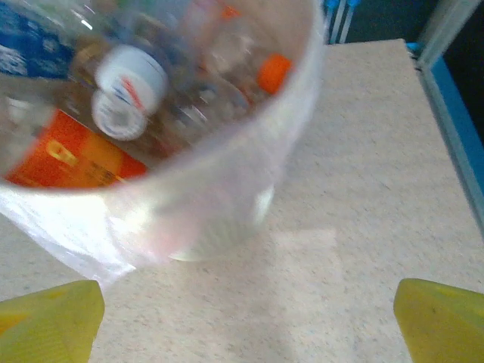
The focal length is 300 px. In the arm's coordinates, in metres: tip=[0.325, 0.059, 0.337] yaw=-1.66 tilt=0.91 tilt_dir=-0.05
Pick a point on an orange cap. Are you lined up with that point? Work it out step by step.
Orange cap: at (274, 69)
Where the gripper would land, going straight down: (258, 320)
Error right in the image ≈ 0.019 m
Error up in the image ≈ 0.178 m
Image right, in the arm's axes = (cos(yaw), sin(yaw)) = (cos(-1.66), sin(-1.66)) = (-0.089, -0.996)
Image up, in the arm's axes = (-sin(yaw), cos(yaw)) = (0.996, -0.089)
Move = error right · image right + error up · image up = 0.019 · (-0.089, -0.996) + 0.178 · (0.996, -0.089) = (0.176, -0.035) m
Target = tip + move = (0.325, 0.059) + (0.176, -0.035) = (0.501, 0.024) m
Distance to move = √(0.176² + (-0.035)²) = 0.179 m
Lined up (within 0.02 m)? 0.179 ≥ 0.02, so no
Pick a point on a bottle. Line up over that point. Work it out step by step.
Bottle: at (243, 54)
Where the gripper would land, going straight down: (258, 320)
Error right in the image ≈ -0.006 m
Error up in the image ≈ 0.197 m
Image right, in the arm's axes = (cos(yaw), sin(yaw)) = (cos(-1.66), sin(-1.66)) = (-0.089, -0.996)
Image up, in the arm's axes = (-sin(yaw), cos(yaw)) = (0.996, -0.089)
Move = error right · image right + error up · image up = -0.006 · (-0.089, -0.996) + 0.197 · (0.996, -0.089) = (0.197, -0.012) m
Target = tip + move = (0.325, 0.059) + (0.197, -0.012) = (0.522, 0.047) m
Distance to move = √(0.197² + (-0.012)²) = 0.197 m
Lined up already (within 0.02 m)? 0.197 ≥ 0.02, so no
